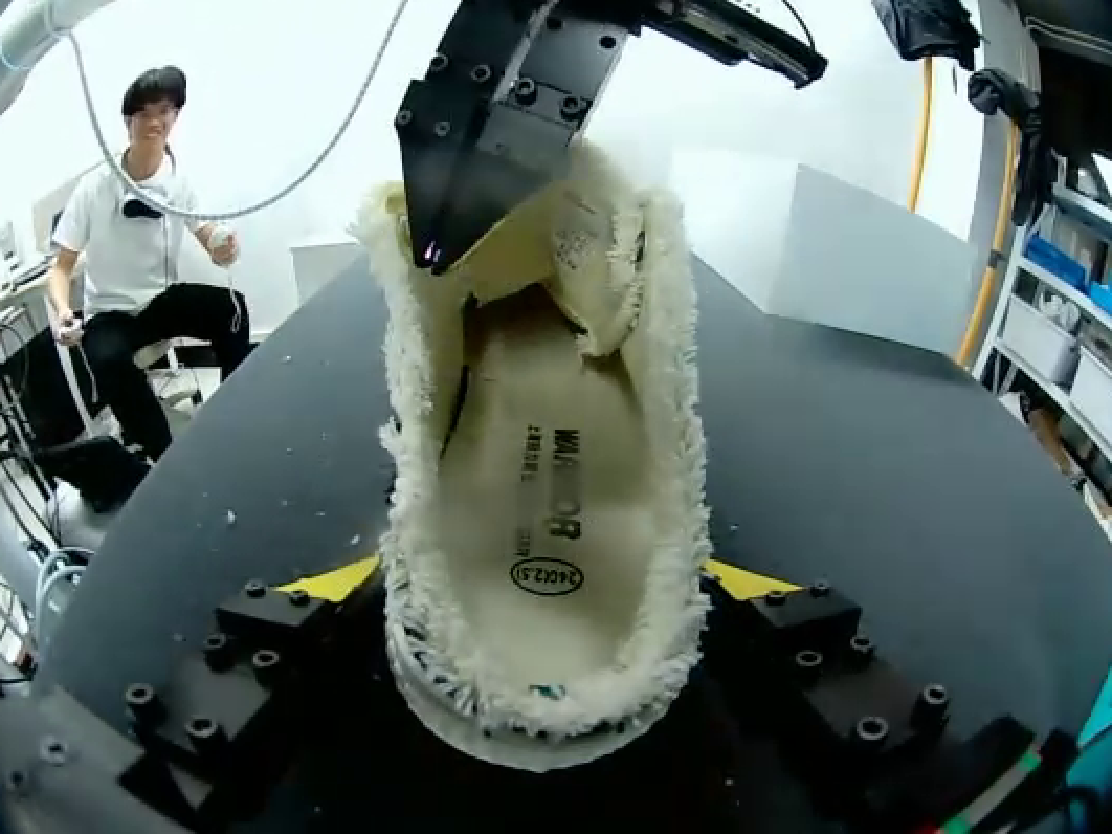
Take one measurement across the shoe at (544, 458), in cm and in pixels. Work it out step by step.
Actual span ~ 6.8 cm
Edge pixels: (397, 471), (701, 446)
Apparent span = sqrt((701 - 397)**2 + (471 - 446)**2) = 305 px
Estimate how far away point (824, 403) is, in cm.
23.1
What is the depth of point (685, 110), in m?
1.220
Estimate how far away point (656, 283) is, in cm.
10.5
